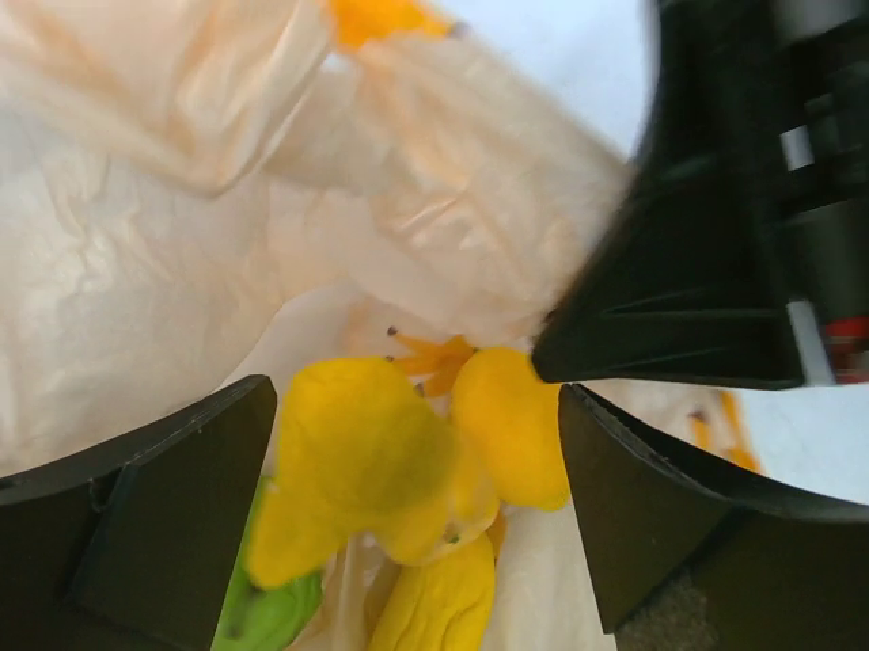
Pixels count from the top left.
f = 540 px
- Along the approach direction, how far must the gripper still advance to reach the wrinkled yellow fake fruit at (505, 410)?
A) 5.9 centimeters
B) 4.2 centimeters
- A
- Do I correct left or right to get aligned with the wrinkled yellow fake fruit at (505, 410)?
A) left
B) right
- B
